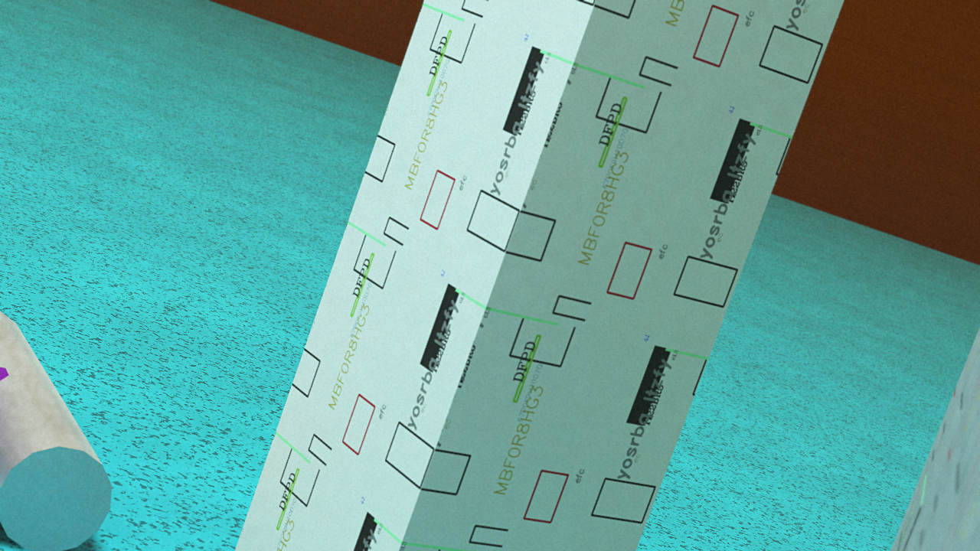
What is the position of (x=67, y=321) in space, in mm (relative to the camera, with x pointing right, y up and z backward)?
(-148, -16, -660)

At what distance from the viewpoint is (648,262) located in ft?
1.431

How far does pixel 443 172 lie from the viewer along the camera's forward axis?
1.440 feet

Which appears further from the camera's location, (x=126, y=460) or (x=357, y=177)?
(x=357, y=177)

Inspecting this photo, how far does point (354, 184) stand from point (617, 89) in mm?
886

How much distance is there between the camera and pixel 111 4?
2063 millimetres

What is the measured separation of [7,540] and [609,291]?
0.501 feet

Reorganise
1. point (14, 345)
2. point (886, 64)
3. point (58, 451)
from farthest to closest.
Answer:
1. point (886, 64)
2. point (14, 345)
3. point (58, 451)

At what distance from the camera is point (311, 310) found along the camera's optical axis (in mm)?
825

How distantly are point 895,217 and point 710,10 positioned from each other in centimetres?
260.7

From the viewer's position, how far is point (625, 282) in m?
0.434

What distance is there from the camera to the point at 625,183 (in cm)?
42.5

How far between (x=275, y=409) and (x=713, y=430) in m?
0.296

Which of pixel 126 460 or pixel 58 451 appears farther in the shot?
pixel 126 460

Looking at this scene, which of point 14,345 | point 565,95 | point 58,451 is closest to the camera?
point 565,95

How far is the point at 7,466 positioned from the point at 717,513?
1.139ft

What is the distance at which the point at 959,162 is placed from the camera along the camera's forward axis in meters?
2.960

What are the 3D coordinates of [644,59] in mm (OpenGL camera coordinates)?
(34, 48, -417)

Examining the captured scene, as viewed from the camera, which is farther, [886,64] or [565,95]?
[886,64]

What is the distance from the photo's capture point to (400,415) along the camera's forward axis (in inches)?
17.09

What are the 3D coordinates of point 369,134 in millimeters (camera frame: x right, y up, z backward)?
(-106, 125, -1660)

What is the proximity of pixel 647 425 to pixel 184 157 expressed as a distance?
0.729 meters

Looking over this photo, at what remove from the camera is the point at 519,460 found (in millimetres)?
434
